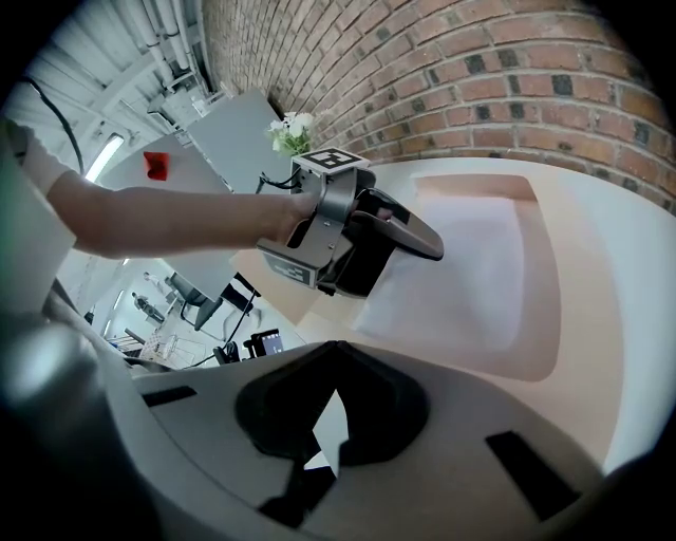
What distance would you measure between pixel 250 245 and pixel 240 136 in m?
1.035

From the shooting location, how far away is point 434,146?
38.1cm

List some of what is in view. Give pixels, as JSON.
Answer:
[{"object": "paper", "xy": [476, 264]}]

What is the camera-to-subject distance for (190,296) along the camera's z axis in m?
1.562

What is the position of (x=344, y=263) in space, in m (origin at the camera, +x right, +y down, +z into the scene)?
(0.008, -0.002, 0.167)

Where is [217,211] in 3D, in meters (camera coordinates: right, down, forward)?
(-0.112, -0.050, 0.124)

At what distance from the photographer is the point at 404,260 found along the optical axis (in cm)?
17.3

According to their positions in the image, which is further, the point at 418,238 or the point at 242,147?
the point at 242,147

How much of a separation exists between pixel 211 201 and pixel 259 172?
93.4cm

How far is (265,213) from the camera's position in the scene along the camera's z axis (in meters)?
0.142

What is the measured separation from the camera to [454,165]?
32.1 cm

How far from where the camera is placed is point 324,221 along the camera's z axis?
0.451 ft

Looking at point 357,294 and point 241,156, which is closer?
point 357,294

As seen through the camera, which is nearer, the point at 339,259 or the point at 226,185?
the point at 339,259

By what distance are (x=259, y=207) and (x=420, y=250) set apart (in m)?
0.169

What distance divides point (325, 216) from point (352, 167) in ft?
0.204

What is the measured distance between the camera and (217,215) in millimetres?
124

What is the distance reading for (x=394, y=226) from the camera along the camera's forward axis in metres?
0.144
